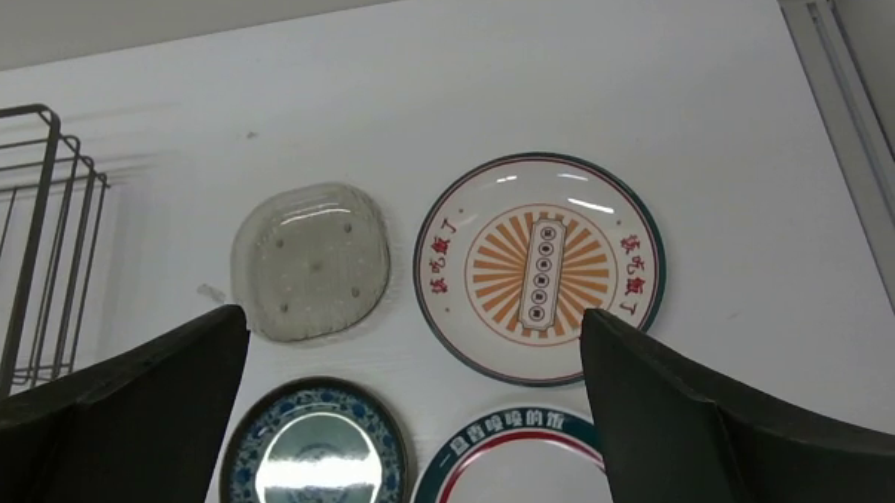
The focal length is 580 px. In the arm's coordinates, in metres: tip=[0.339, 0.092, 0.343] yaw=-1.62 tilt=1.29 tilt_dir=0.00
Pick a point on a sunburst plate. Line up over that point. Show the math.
Sunburst plate: at (539, 266)
Where the gripper would land: (509, 440)
Offset right in the picture ≈ 0.032 m
Offset up in the picture ≈ 0.139 m
Picture right, in the arm's axes = (cos(yaw), sin(yaw)) = (cos(-1.62), sin(-1.62)) = (-0.049, -0.999)
Picture up, in the arm's axes = (-sin(yaw), cos(yaw)) = (0.999, -0.049)
Move = offset right · picture right + offset up · picture up = 0.032 · (-0.049, -0.999) + 0.139 · (0.999, -0.049) = (0.137, -0.039) m
Target = tip + move = (0.339, 0.092) + (0.137, -0.039) = (0.476, 0.053) m
Distance to move = √(0.137² + (-0.039)²) = 0.142 m
Already lined up (within 0.02 m)? 0.142 ≥ 0.02, so no
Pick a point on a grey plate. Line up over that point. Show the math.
Grey plate: at (313, 261)
Where the gripper would land: (509, 440)
Offset right in the picture ≈ -0.167 m
Offset up in the picture ≈ 0.157 m
Picture right, in the arm's axes = (cos(yaw), sin(yaw)) = (cos(-1.62), sin(-1.62)) = (-0.049, -0.999)
Picture up, in the arm's axes = (-sin(yaw), cos(yaw)) = (0.999, -0.049)
Move = offset right · picture right + offset up · picture up = -0.167 · (-0.049, -0.999) + 0.157 · (0.999, -0.049) = (0.165, 0.159) m
Target = tip + move = (0.339, 0.092) + (0.165, 0.159) = (0.504, 0.251) m
Distance to move = √(0.165² + 0.159²) = 0.229 m
Already lined up (within 0.02 m)? 0.229 ≥ 0.02, so no
